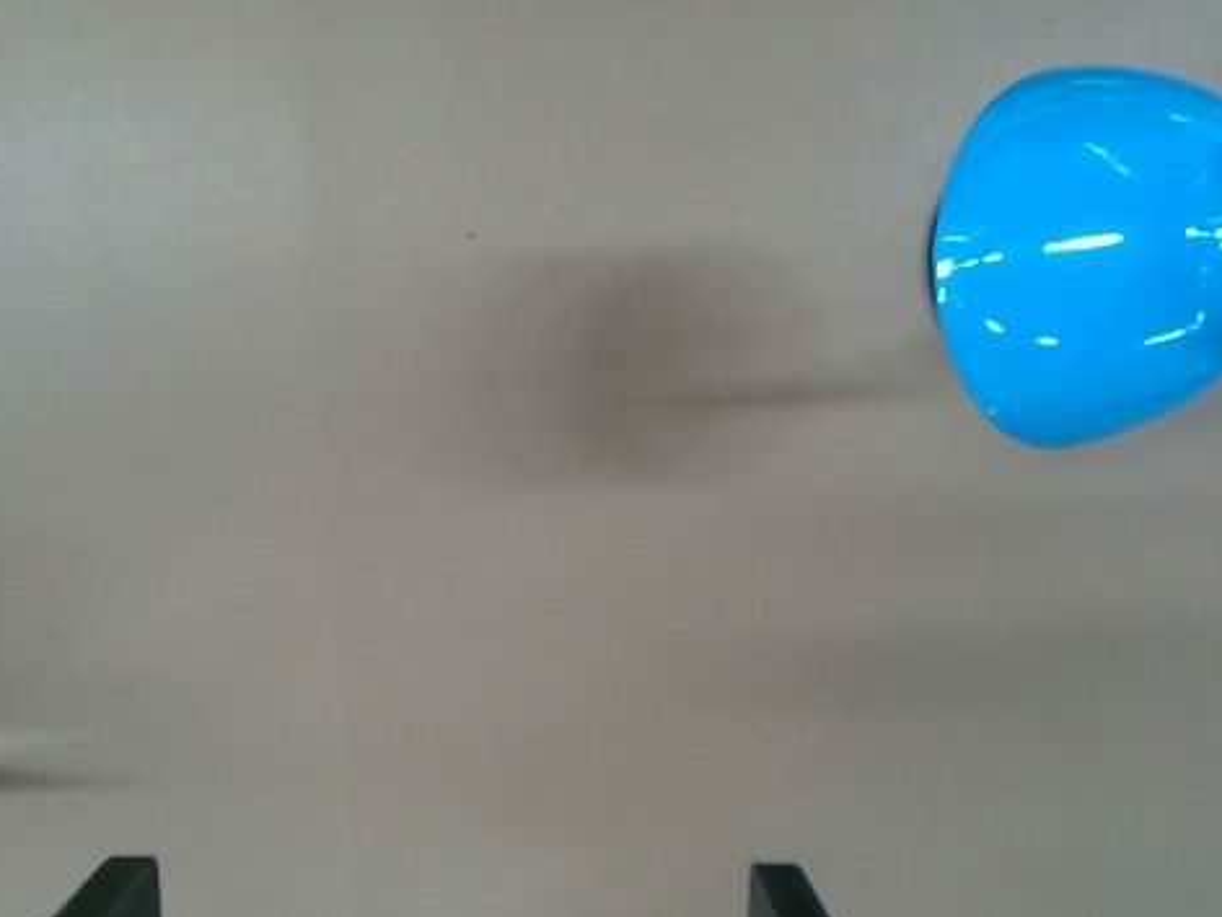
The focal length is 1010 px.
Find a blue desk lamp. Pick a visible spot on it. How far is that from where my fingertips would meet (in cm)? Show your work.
Where the fingertips would meet: at (463, 884), depth ≈ 16.4 cm
Blue desk lamp: at (1130, 231), depth ≈ 26.7 cm
Ahead = object depth - fingertip depth = 26.7 - 16.4 = 10.3 cm
Right of the fingertips ≈ 17.2 cm
Down from the fingertips ≈ -13.7 cm
Distance = sqrt(ahead^2 + right^2 + down^2) = sqrt(10.3^2 + 17.2^2 + (-13.7)^2) = 24.3 cm
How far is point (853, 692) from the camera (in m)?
0.576
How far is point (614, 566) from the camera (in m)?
0.562
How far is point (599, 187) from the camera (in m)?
0.517
